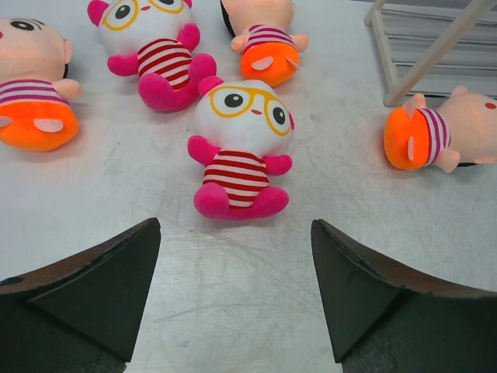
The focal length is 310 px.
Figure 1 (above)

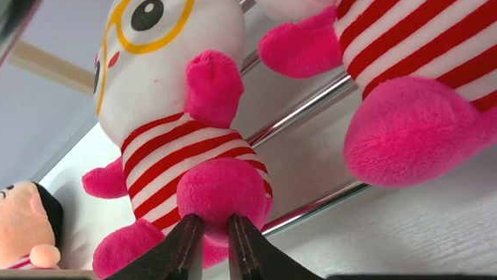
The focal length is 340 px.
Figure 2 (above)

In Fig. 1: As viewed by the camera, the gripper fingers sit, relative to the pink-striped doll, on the right.
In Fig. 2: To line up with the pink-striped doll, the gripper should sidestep right.
